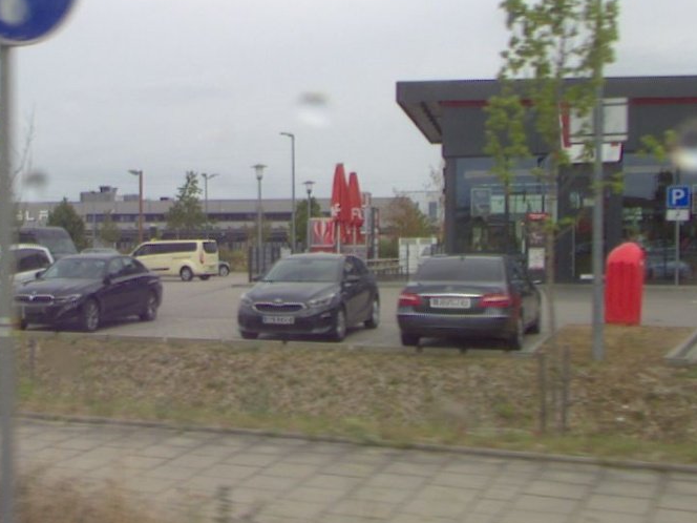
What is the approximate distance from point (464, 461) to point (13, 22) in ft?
16.0

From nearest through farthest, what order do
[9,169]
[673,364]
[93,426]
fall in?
[93,426]
[9,169]
[673,364]

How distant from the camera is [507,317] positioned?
16.0 meters

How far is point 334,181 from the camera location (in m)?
38.9

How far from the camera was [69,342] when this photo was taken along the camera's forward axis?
1778cm

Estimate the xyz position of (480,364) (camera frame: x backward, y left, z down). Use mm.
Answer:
(-15606, -1812, 1447)

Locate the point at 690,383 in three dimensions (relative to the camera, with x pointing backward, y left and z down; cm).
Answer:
(-1464, -433, 154)

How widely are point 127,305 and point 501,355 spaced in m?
8.17

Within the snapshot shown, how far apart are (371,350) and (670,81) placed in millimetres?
21239

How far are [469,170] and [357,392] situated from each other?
21.4 metres

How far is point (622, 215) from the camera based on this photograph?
35151mm

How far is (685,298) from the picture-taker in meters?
30.5

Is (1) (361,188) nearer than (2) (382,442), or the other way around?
(2) (382,442)

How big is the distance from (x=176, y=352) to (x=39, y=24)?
45.5 ft

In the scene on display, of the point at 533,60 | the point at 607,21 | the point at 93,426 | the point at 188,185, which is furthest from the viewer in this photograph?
the point at 188,185

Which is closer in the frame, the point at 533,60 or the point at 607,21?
the point at 607,21

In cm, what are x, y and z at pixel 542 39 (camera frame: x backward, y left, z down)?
(-1247, -212, -243)

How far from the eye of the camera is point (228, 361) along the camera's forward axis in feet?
53.5

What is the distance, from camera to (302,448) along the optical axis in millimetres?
7529

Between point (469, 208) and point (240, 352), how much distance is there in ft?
66.4

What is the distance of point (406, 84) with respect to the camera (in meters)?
35.7

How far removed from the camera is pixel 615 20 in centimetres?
1122

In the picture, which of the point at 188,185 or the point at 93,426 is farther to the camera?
the point at 188,185
